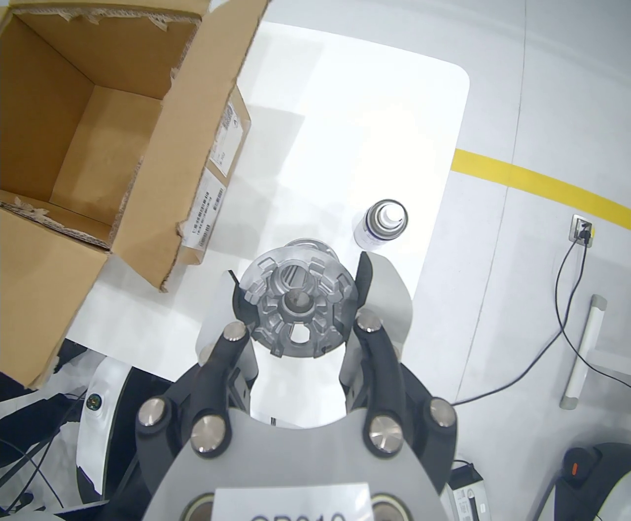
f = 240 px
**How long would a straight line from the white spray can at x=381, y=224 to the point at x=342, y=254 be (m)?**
about 0.114 metres

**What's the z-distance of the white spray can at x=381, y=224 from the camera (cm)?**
about 24.8 centimetres

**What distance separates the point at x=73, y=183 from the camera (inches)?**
about 14.7 inches

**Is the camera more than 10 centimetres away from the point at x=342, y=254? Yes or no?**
yes

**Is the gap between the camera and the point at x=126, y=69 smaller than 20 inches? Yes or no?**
yes

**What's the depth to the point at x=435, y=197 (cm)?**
about 34.6 centimetres

